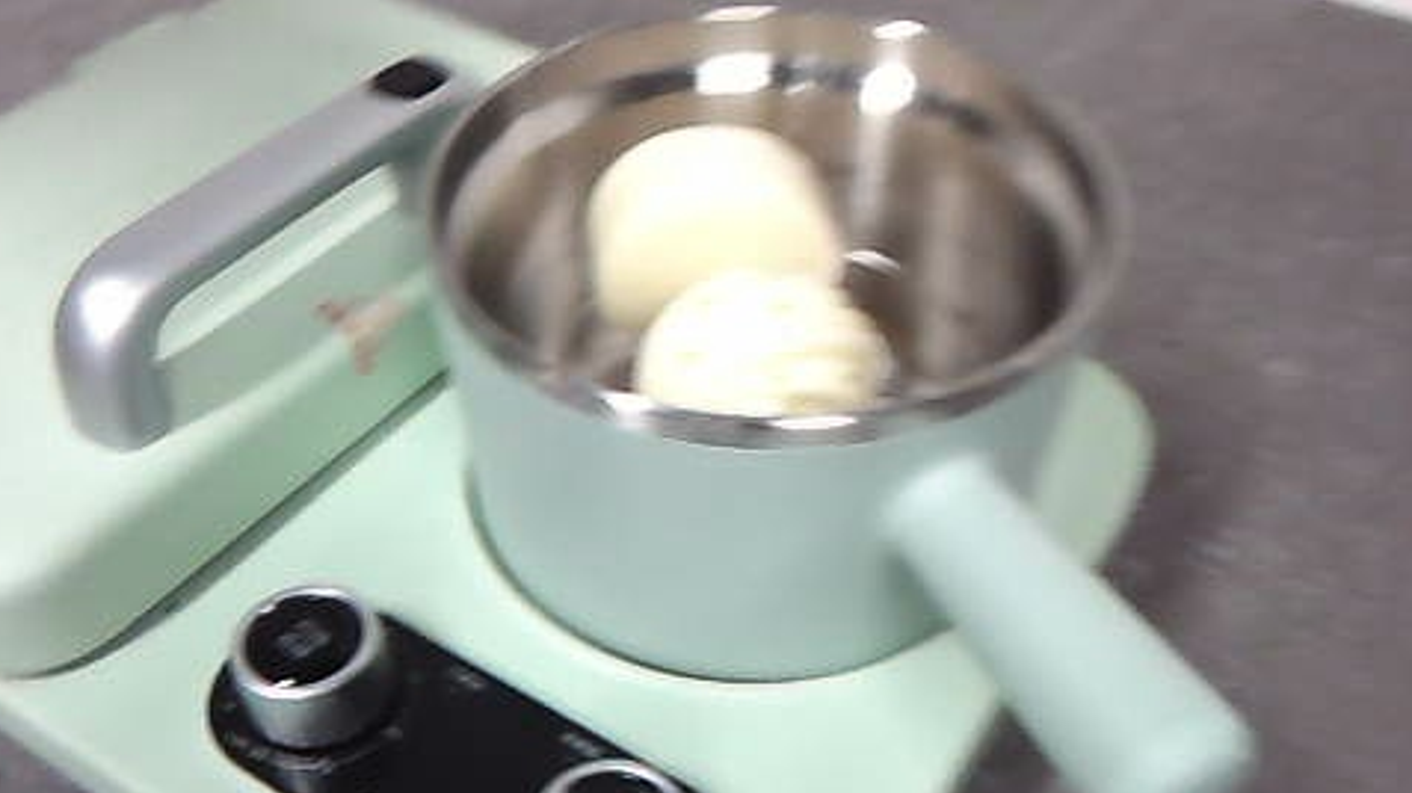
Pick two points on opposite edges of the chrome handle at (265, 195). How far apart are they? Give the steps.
Actual size ≈ 12.5 cm
Opposite edges: (69, 404), (392, 62)
Size in pixels = √((392 - 69)² + (404 - 62)²) = 470 px
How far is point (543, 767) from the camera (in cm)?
30.1
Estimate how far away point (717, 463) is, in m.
0.26
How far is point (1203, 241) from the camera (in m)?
0.54
